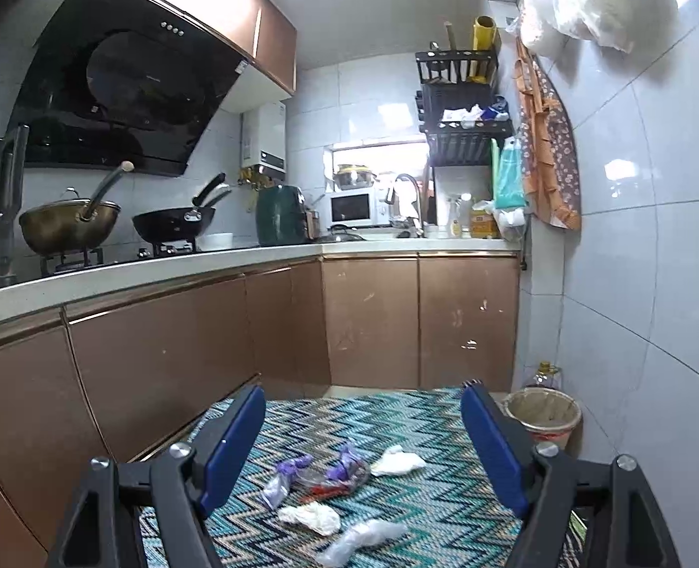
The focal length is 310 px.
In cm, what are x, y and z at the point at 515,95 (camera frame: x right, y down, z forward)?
(66.0, -78.7, 94.8)

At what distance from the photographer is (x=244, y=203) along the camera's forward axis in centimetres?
176.3

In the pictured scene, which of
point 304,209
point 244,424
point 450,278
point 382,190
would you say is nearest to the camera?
point 244,424

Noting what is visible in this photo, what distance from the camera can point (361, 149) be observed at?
78.56 inches

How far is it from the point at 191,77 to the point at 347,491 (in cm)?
133.7

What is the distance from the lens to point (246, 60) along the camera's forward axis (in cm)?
100.1

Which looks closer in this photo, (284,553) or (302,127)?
(284,553)

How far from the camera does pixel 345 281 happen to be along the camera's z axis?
56.47 inches

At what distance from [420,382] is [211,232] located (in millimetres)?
1307

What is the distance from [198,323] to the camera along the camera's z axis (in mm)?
684

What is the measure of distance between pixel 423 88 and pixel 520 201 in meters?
0.803

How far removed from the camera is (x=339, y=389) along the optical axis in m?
1.512

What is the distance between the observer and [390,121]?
185.4 centimetres

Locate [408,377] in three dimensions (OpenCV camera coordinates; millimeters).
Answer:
(282, 451, 1413)

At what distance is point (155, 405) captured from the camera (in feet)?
1.726

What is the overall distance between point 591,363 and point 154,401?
1185 millimetres

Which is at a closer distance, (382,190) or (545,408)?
(545,408)

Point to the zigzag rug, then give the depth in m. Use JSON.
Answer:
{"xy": [418, 541], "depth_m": 0.260}
